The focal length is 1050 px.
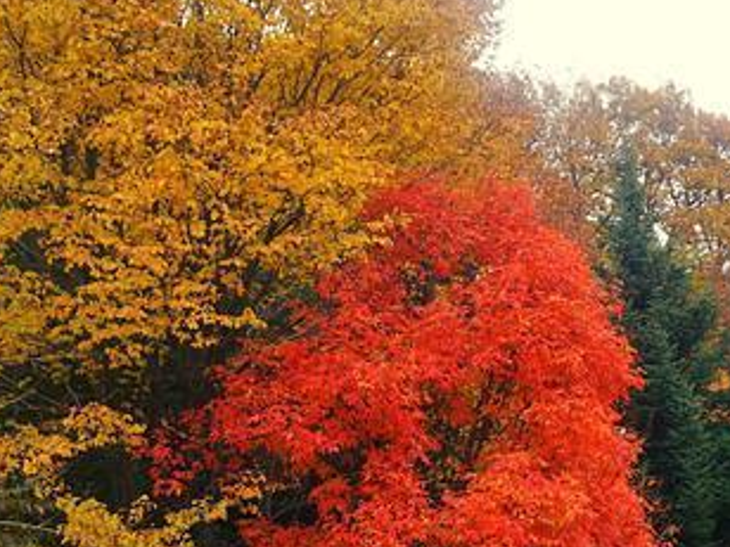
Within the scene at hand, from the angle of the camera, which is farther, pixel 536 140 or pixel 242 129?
pixel 536 140

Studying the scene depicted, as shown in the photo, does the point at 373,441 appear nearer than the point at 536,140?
Yes

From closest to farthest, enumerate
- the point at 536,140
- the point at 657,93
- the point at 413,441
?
the point at 413,441
the point at 536,140
the point at 657,93

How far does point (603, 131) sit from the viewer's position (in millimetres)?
30939

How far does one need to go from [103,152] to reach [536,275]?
508 cm

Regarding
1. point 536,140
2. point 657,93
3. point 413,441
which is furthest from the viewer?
point 657,93

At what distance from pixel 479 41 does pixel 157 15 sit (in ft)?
19.0

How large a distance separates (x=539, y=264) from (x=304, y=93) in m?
3.58

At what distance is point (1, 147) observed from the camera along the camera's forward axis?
1144 cm

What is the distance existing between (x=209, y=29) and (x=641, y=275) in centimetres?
1260

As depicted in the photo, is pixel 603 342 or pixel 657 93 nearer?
pixel 603 342

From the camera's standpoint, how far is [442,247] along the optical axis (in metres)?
12.9

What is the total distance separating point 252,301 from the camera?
41.6 feet

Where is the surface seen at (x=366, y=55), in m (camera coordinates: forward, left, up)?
(13.10, -0.03, 2.68)

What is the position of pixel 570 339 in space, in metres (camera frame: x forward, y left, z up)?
(11.99, -2.38, -0.77)

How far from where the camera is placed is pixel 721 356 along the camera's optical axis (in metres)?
23.0

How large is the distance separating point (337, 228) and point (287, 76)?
2.26 metres

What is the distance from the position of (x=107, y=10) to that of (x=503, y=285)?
5.41 m

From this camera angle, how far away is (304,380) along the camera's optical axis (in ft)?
36.8

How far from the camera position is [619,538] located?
1195 centimetres

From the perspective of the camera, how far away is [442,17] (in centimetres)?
1372

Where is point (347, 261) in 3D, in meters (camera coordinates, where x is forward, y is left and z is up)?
(13.06, 0.20, 0.14)

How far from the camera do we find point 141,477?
12752mm
